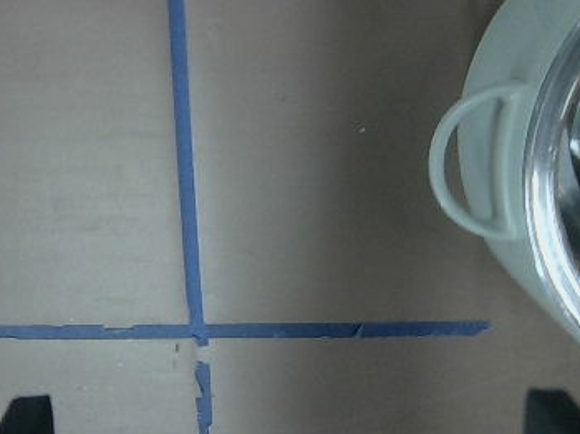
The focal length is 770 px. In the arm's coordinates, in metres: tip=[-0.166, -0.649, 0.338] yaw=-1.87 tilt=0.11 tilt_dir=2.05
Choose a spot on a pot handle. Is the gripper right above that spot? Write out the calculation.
Pot handle: at (496, 227)
Spot straight below the gripper: (285, 127)
Offset right in the picture ≈ 0.099 m
Offset up in the picture ≈ -0.024 m
Picture right, in the arm's axes = (cos(yaw), sin(yaw)) = (cos(-1.87), sin(-1.87)) = (-0.295, -0.956)
Picture up, in the arm's axes = (-sin(yaw), cos(yaw)) = (0.956, -0.295)
Move = offset right × picture right + offset up × picture up = 0.099 × (-0.295, -0.956) + (-0.024) × (0.956, -0.295) = (-0.052, -0.088) m
Target = tip + move = (-0.166, -0.649) + (-0.052, -0.088) = (-0.218, -0.737) m
Distance to move = √((-0.052)² + (-0.088)²) = 0.102 m
Lined up (within 0.02 m)? 0.102 ≥ 0.02, so no
